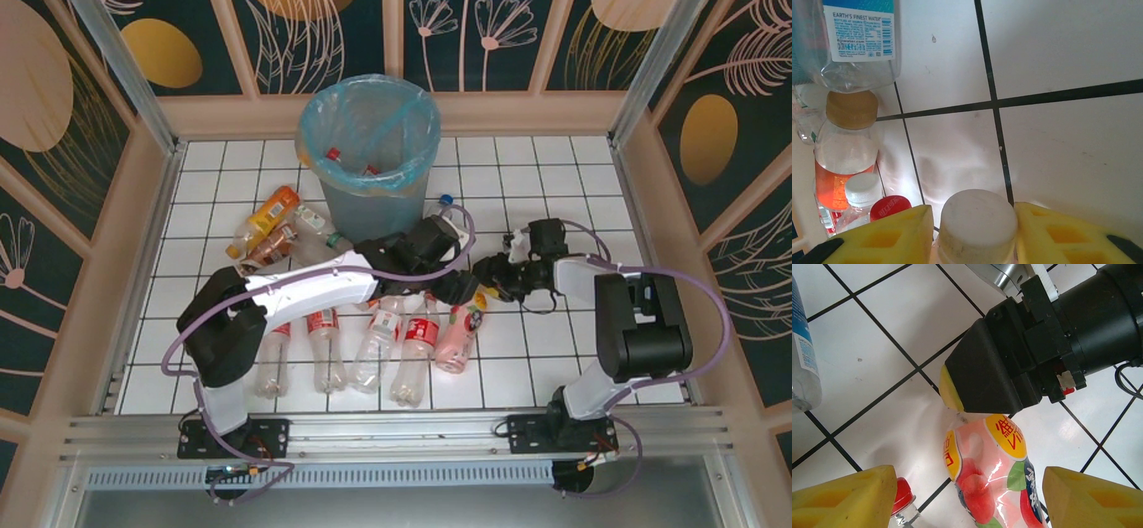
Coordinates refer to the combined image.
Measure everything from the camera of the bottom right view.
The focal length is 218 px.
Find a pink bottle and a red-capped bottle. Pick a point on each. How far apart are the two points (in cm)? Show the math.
Pink bottle: at (989, 479), depth ~ 14.9 cm
Red-capped bottle: at (902, 498), depth ~ 15.4 cm
Gap in the image plane ~ 6.4 cm
Depth gap = 15.4 - 14.9 = 0.5 cm
Distance = sqrt(gap in the image plane**2 + depth gap**2) = sqrt(6.4**2 + 0.5**2) = 6.4 cm
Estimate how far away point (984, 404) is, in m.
0.135
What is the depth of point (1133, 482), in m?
0.251
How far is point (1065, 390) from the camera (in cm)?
11.4
